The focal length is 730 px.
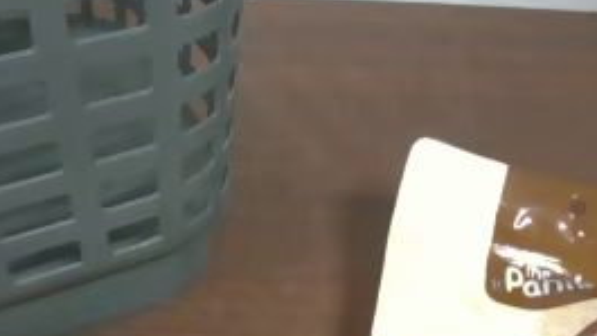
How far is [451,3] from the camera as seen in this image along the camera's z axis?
2.003 feet

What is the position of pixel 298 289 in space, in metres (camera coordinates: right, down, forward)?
(0.000, 0.056, 0.334)

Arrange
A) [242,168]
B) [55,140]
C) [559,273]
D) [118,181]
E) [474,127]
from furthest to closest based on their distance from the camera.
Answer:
[474,127], [242,168], [559,273], [118,181], [55,140]

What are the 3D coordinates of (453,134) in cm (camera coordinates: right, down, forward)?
(9.5, -2.0, 44.6)

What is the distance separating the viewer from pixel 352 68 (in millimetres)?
513

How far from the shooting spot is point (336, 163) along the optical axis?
41.8 centimetres

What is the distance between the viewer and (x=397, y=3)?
0.608 m

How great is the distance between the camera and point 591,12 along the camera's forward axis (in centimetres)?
60.7

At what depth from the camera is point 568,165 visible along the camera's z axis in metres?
0.420

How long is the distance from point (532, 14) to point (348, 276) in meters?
0.354

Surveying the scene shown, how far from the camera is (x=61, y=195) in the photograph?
0.253 metres

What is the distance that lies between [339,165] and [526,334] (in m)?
0.167

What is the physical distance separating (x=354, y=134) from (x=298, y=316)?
15.5 cm

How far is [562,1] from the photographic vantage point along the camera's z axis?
0.604m

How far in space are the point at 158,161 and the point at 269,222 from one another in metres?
0.117

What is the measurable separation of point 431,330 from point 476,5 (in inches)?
15.61

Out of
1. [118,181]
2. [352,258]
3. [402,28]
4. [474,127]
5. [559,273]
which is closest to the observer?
[118,181]

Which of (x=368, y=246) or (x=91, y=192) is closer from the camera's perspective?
(x=91, y=192)

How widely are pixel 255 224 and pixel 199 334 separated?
0.077m

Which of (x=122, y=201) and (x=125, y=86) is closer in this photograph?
(x=125, y=86)

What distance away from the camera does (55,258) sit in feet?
0.915

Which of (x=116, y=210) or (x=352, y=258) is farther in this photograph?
(x=352, y=258)

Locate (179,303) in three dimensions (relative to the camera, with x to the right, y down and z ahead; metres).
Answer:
(-0.053, 0.060, 0.325)
